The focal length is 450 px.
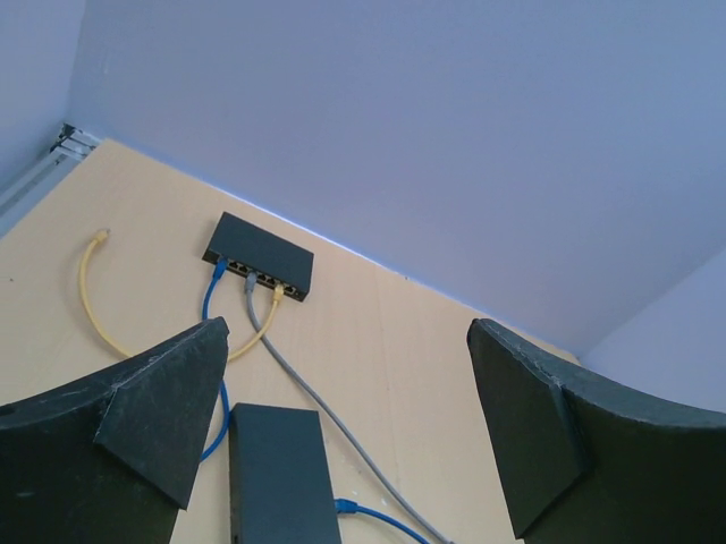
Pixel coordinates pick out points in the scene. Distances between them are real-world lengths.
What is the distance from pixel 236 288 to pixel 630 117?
2.231 ft

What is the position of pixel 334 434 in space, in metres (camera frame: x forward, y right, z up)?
(0.533, -0.039, -0.188)

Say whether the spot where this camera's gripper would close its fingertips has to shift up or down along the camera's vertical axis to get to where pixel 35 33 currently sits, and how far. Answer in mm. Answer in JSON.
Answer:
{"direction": "up", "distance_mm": 301}

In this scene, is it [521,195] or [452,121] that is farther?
[521,195]

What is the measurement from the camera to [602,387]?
0.09 meters

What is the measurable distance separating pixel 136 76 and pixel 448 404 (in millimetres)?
686

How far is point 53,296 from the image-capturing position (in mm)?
470

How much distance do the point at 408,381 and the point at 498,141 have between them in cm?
42.2

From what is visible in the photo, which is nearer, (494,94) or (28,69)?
(28,69)

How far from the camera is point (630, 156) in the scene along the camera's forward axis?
764mm

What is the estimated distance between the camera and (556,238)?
875 millimetres

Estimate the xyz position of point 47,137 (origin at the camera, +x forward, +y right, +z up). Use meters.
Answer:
(0.653, -0.475, 0.210)

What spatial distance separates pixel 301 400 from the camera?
54.2 cm

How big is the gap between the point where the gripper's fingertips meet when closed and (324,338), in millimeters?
505

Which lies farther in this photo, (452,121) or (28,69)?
(452,121)

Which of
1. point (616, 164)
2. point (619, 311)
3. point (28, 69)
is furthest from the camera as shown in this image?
point (619, 311)

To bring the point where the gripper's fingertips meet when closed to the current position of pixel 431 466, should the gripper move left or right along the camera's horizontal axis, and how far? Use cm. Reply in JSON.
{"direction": "right", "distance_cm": 9.2}

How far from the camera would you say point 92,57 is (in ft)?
2.09

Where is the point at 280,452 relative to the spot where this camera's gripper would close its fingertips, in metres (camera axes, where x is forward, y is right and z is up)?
(0.308, -0.082, -0.164)

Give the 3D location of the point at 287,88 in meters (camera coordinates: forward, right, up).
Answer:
(0.676, -0.120, 0.290)

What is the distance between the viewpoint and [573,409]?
3.09 inches

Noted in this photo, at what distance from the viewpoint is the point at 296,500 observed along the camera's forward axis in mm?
431

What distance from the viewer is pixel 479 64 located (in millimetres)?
659

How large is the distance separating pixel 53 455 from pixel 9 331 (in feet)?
1.51

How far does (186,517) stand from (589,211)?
2.647 ft

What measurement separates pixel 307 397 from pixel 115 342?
8.88 inches

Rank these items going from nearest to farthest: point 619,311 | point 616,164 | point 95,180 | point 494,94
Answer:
1. point 95,180
2. point 494,94
3. point 616,164
4. point 619,311
